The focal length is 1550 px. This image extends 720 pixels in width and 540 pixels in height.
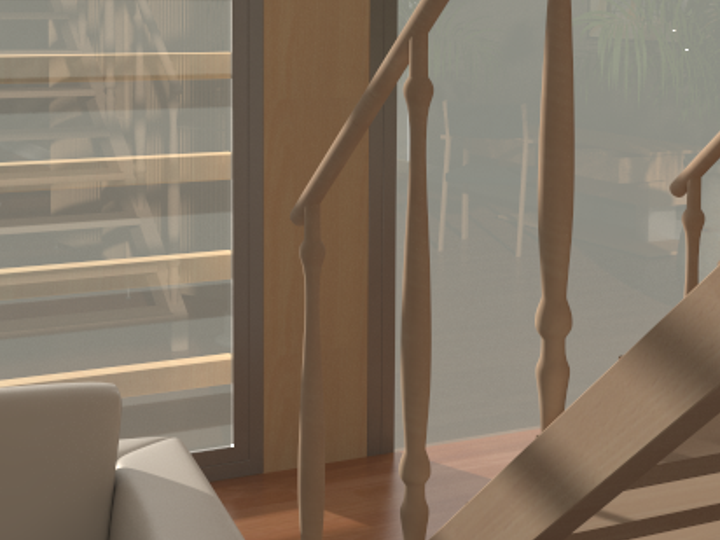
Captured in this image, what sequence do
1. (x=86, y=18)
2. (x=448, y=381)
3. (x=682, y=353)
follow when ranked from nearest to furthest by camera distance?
(x=682, y=353) < (x=86, y=18) < (x=448, y=381)

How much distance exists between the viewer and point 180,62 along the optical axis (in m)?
4.59

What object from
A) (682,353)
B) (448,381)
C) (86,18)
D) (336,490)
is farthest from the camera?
(448,381)

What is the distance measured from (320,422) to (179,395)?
5.88 feet

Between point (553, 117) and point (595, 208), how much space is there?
10.6 feet

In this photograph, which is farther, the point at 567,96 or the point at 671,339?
the point at 567,96

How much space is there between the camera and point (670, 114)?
17.9 feet

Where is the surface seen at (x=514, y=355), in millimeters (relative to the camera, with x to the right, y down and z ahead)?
(530, 291, 5318)

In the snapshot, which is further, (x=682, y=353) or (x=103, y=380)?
(x=103, y=380)

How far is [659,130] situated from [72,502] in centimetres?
302

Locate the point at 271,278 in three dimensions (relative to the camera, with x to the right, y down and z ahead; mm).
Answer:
(-270, 24, 4844)

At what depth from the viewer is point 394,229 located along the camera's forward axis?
501 cm

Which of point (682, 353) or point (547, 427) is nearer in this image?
point (682, 353)

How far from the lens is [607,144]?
17.5 feet

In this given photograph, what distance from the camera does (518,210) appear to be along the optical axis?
523cm

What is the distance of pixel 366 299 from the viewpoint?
16.4 feet

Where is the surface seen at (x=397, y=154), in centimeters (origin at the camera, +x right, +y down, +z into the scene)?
(12, -37, 498)

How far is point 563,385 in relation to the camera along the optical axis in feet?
7.41

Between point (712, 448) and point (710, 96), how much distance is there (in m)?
3.39

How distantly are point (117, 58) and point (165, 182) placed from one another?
0.40 m

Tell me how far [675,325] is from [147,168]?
2.87 meters

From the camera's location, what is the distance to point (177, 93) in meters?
4.61

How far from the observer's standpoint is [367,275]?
16.4 ft
